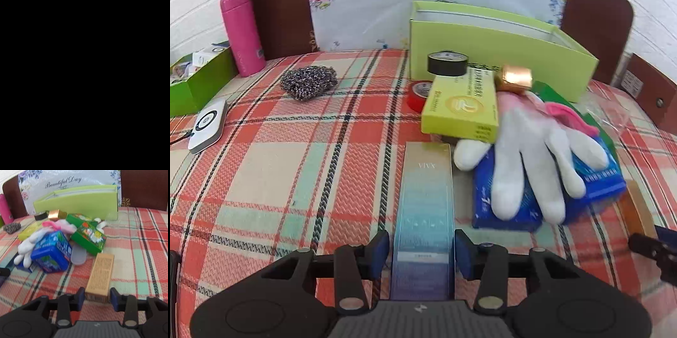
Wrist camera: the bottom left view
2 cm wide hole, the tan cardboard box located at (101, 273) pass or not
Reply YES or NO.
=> NO
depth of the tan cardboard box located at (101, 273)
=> ~16.9 cm
